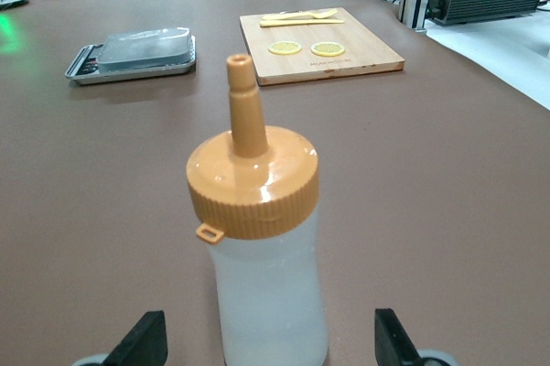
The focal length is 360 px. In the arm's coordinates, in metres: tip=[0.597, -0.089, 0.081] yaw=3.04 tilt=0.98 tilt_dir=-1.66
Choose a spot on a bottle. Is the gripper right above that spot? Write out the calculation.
Bottle: pixel (253, 177)
Where the gripper would land: (271, 314)
Gap right in the picture ≈ -0.003 m
Gap up in the picture ≈ 0.015 m
Picture right, in the arm's axes = (cos(yaw), sin(yaw)) = (cos(3.04), sin(3.04)) = (-0.995, 0.101)
Picture up, in the arm's axes = (-sin(yaw), cos(yaw)) = (-0.101, -0.995)
Move = gap right × picture right + gap up × picture up = -0.003 × (-0.995, 0.101) + 0.015 × (-0.101, -0.995) = (0.001, -0.015) m
New position = tip + move = (0.597, -0.089) + (0.001, -0.015) = (0.598, -0.104) m
Length of the move = √(0.001² + (-0.015)²) = 0.015 m
Lined up (within 0.02 m)? 0.015 < 0.02, so yes
